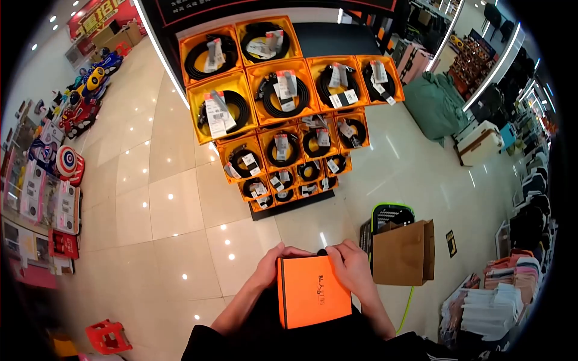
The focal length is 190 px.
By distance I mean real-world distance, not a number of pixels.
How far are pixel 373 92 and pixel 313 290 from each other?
516 mm

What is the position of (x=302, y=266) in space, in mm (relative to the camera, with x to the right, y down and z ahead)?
(46, 171, 328)

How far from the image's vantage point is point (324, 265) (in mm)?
334

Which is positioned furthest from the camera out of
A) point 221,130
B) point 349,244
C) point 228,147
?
point 228,147

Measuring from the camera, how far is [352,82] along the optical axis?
1.398 ft

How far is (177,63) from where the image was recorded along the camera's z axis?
1.124ft

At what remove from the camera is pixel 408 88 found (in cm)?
158.4

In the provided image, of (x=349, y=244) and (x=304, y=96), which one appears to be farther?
(x=304, y=96)

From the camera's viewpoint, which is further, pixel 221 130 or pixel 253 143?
pixel 253 143

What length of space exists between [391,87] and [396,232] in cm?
62.5

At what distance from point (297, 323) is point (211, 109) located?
0.49 meters

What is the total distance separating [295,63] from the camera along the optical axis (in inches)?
15.74

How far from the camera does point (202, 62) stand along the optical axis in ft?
1.28

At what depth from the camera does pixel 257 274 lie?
1.116ft

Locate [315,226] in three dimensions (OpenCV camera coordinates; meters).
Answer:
(0.265, 0.350, 1.296)

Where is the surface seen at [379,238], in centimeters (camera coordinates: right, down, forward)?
(52.5, 31.2, 83.0)

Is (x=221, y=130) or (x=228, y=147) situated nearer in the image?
(x=221, y=130)

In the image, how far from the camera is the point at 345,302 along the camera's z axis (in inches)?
11.93

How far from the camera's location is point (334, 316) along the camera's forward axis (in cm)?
28.6

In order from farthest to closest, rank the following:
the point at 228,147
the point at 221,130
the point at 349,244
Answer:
1. the point at 228,147
2. the point at 221,130
3. the point at 349,244

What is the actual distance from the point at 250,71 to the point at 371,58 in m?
0.35

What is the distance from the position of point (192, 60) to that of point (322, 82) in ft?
1.10

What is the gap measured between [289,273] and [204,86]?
45.0cm
